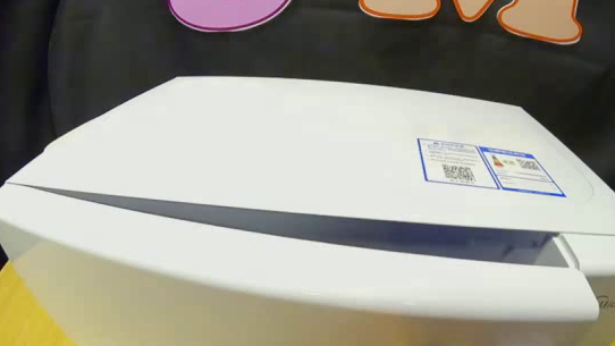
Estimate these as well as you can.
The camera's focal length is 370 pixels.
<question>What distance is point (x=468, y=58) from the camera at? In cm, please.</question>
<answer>53.9 cm</answer>
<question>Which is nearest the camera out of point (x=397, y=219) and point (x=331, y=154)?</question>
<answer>point (x=397, y=219)</answer>
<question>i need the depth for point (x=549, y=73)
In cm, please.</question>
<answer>51.1 cm</answer>
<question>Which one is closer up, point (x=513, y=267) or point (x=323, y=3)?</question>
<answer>point (x=513, y=267)</answer>
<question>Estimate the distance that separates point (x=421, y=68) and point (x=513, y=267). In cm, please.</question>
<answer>51.4 cm</answer>
